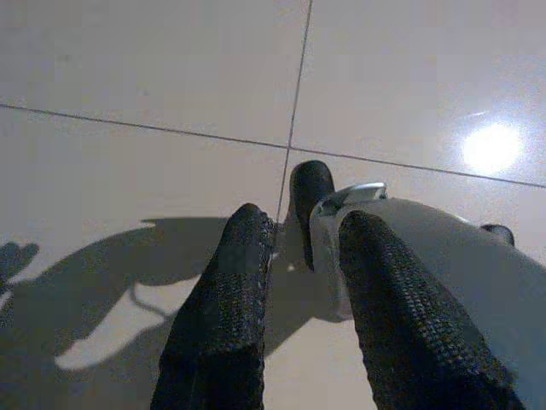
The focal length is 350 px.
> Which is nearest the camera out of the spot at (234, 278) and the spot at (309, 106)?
spot at (234, 278)
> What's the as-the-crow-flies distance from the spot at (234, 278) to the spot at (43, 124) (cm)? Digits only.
66.4
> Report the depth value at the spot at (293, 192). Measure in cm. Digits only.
57.8
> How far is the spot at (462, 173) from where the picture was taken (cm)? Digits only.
59.6
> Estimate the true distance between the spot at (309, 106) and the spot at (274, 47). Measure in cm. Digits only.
11.5
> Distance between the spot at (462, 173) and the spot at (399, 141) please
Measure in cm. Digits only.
12.7
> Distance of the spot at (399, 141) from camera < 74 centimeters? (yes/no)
yes
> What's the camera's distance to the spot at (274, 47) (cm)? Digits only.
57.5
